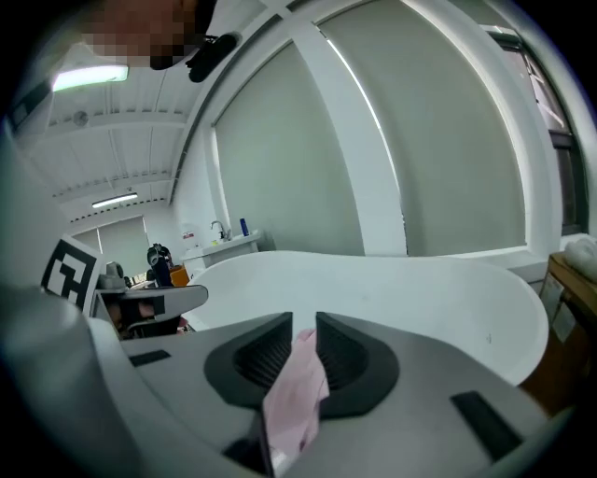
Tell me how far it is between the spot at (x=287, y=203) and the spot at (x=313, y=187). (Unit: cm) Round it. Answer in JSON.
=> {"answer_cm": 27}
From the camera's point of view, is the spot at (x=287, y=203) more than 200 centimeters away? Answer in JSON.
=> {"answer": false}
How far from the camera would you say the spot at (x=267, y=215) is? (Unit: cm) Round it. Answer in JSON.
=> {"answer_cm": 127}
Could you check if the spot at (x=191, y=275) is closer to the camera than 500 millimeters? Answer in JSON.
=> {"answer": false}
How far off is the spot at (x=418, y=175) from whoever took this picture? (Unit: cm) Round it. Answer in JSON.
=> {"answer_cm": 55}
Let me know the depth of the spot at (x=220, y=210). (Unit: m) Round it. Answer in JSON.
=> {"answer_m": 1.65}
